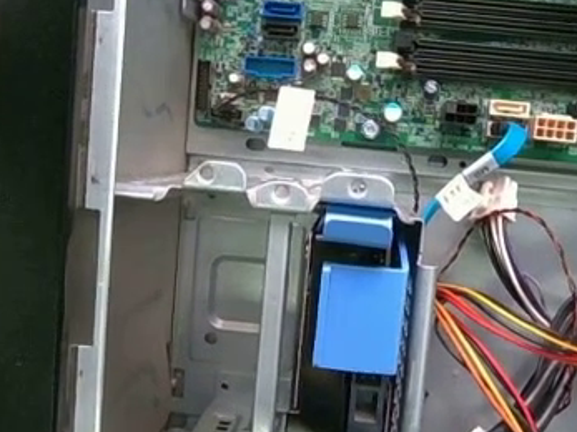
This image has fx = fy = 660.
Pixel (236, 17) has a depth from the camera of 292 millimeters.
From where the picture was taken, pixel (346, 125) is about 291 millimeters away.
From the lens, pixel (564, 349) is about 234 millimeters away.
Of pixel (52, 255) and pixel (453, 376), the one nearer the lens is pixel (52, 255).
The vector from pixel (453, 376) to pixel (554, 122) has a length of 129 millimeters.
